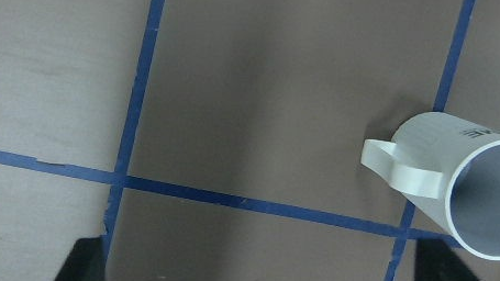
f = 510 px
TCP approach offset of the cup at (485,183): 8.9 in.
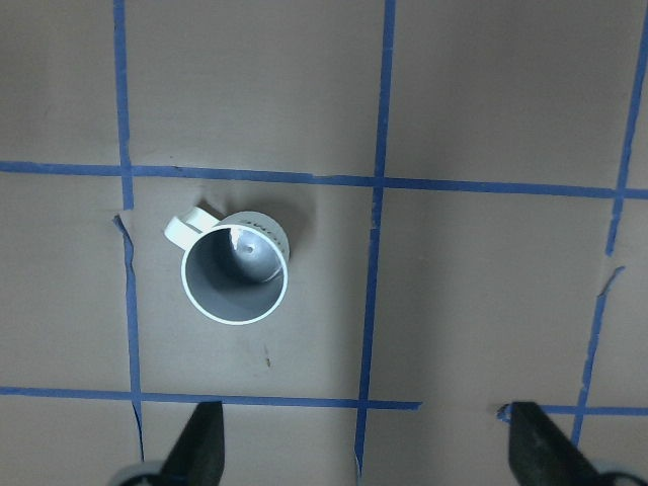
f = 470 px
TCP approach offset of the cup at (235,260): 11.9 in.
